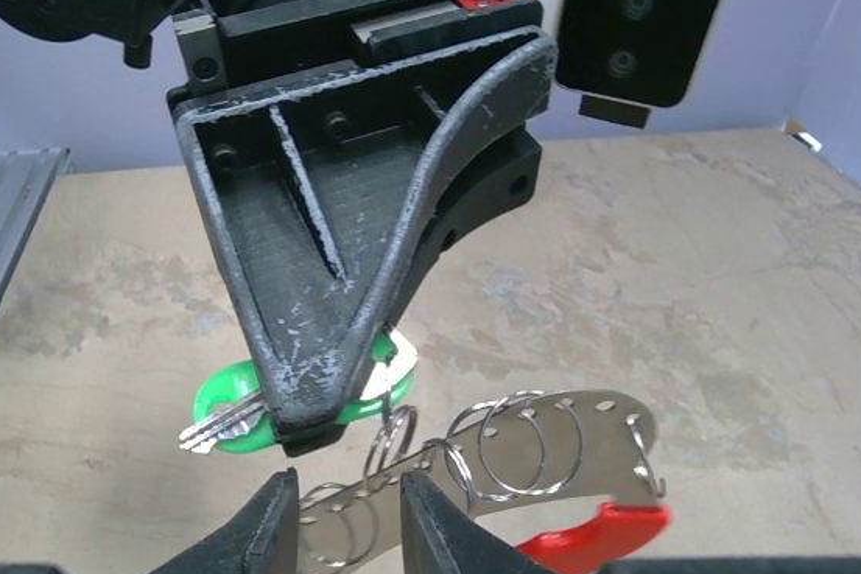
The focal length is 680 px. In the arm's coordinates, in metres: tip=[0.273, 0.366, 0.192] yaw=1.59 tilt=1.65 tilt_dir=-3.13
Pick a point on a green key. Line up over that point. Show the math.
Green key: at (235, 417)
Where the gripper would land: (346, 504)
Error right in the picture ~ -0.023 m
Error up in the picture ~ 0.007 m
Picture right, in the arm's axes = (cos(yaw), sin(yaw)) = (cos(1.59), sin(1.59)) = (-0.019, 1.000)
Picture up, in the arm's axes = (-sin(yaw), cos(yaw)) = (-1.000, -0.019)
Move = error right * picture right + error up * picture up = -0.023 * (-0.019, 1.000) + 0.007 * (-1.000, -0.019) = (-0.007, -0.023) m
New position = tip + move = (0.273, 0.366) + (-0.007, -0.023) = (0.266, 0.343) m
Length of the move = sqrt((-0.007)**2 + (-0.023)**2) = 0.024 m
Lined up already (within 0.02 m)? 0.024 >= 0.02, so no
